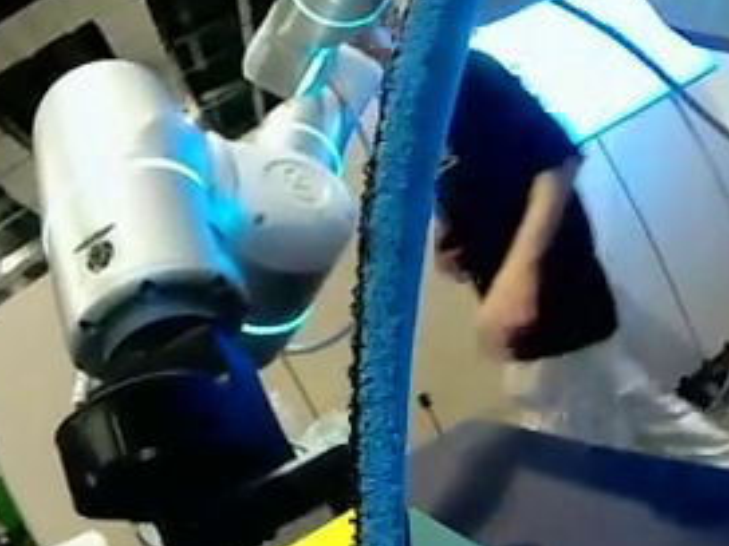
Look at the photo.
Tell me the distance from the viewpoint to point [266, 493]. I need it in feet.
Approx. 0.7 feet.
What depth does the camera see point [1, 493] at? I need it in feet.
Approx. 16.1 feet.
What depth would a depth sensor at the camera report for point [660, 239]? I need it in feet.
Approx. 7.4 feet.
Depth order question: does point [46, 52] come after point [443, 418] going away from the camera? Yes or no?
Yes.
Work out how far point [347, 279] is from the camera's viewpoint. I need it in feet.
Approx. 7.1 feet.
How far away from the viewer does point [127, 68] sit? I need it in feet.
Approx. 1.0 feet.
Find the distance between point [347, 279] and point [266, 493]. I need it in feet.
Approx. 6.4 feet.
